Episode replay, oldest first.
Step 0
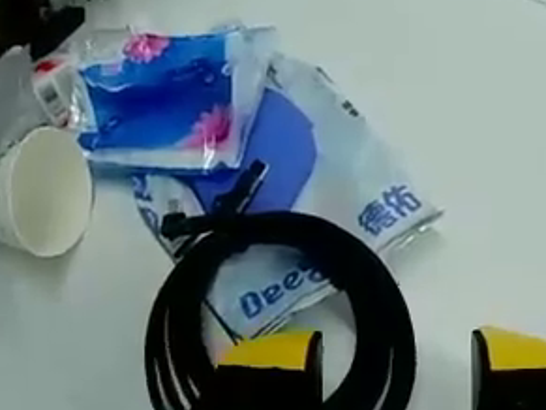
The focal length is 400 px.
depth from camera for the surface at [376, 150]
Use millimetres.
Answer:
Roughly 184 millimeters
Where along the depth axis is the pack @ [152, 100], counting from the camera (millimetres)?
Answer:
Roughly 230 millimeters
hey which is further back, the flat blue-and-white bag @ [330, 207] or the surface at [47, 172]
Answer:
The surface at [47, 172]
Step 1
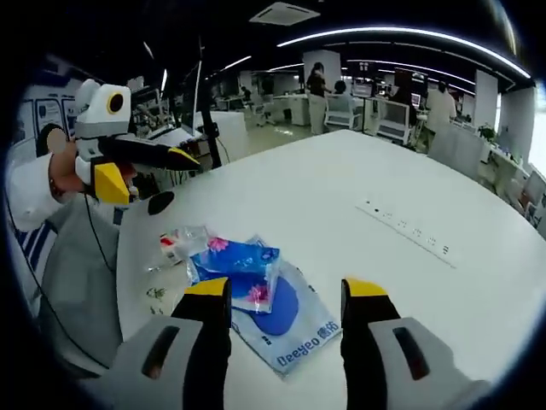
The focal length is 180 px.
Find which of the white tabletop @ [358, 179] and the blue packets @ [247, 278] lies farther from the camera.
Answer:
The white tabletop
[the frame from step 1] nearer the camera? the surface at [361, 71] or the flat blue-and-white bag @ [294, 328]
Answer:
The flat blue-and-white bag @ [294, 328]
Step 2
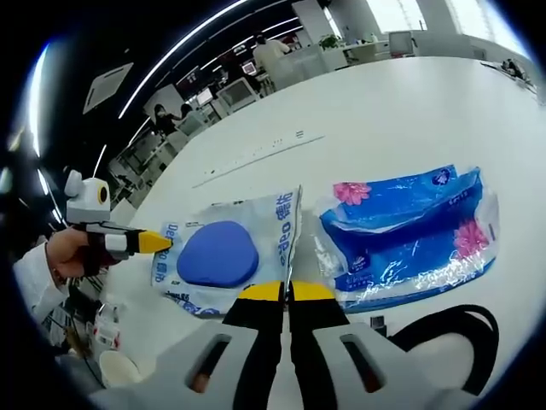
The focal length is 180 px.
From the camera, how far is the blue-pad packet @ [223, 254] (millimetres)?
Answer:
Roughly 165 millimeters
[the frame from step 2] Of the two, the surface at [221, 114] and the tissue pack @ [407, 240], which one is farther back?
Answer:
The surface at [221, 114]
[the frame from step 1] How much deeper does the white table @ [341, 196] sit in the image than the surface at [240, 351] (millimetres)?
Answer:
Roughly 266 millimeters
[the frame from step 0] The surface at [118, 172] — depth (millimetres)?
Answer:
Roughly 243 millimeters
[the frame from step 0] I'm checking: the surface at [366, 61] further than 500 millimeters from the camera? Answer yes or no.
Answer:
No
